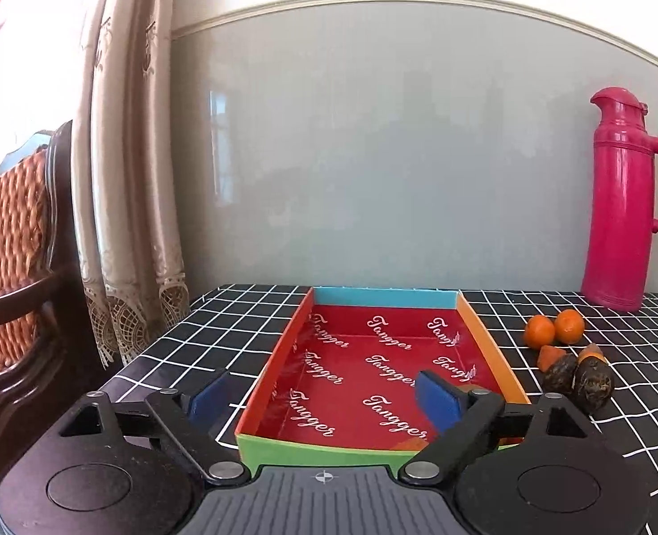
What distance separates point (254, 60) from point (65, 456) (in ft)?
2.150

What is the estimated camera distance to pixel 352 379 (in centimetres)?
29.4

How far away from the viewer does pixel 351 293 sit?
37.1cm

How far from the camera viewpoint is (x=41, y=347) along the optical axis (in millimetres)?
484

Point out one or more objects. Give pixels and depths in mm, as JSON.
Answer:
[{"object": "tray", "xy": [490, 343], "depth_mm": 243}]

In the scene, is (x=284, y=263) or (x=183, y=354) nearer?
(x=183, y=354)

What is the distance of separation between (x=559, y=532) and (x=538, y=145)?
0.622 meters

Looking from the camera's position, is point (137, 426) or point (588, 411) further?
point (588, 411)

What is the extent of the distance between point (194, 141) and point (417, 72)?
1.429ft

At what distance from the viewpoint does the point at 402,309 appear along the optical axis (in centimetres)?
36.7

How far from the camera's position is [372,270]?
58.9cm

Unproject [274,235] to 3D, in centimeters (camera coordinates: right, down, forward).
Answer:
(-10.0, -5.9, 60.5)

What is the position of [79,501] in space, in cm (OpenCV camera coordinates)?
(-4.6, 4.1, 3.6)

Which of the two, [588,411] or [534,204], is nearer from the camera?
[588,411]

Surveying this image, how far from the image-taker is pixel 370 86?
0.514 m

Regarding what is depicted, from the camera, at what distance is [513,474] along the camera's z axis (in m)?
0.050

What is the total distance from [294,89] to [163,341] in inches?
18.30

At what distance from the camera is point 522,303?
0.463 meters
